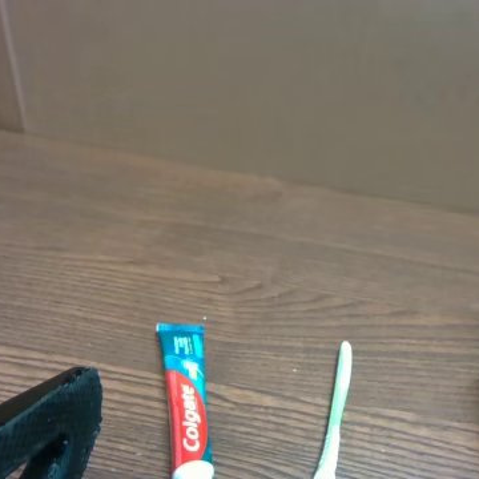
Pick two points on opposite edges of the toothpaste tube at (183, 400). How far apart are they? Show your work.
Real size ≈ 2.2 cm
Endpoints: (168, 402), (205, 399)
Size in the image = √((205 − 168)² + (402 − 399)²) = 37 px
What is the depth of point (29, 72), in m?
0.564
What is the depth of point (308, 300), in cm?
39.1
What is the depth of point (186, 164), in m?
0.609
